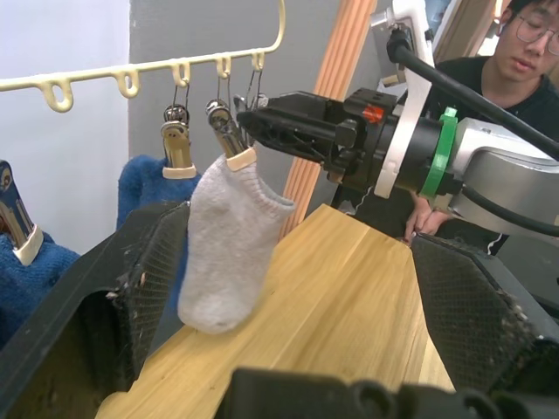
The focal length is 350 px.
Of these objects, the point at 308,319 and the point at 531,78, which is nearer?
the point at 308,319

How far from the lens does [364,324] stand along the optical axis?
1.407 feet

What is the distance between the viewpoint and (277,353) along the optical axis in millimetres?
374

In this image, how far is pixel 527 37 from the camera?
2.459 ft

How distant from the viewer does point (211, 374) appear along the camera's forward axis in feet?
1.111

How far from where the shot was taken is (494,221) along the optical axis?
0.197 m

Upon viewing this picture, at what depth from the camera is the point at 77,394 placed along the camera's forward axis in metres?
0.060

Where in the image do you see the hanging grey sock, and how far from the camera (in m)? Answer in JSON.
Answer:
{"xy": [229, 245], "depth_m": 0.266}

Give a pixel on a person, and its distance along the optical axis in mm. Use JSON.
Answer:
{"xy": [515, 52], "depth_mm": 776}

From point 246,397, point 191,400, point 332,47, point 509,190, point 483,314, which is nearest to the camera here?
point 246,397

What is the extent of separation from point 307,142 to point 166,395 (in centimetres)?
26.1

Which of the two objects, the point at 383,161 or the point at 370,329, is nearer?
the point at 383,161

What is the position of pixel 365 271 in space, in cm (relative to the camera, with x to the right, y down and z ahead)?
(13.7, 9.3, 52.1)

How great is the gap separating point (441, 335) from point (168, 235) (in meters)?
0.073

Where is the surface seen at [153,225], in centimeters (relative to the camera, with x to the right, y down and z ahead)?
(-2.7, 0.4, 7.7)

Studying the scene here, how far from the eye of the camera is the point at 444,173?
0.199 metres

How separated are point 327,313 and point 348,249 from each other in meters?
0.154

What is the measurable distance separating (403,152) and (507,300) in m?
0.147

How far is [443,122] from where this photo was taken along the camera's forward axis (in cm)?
20.6
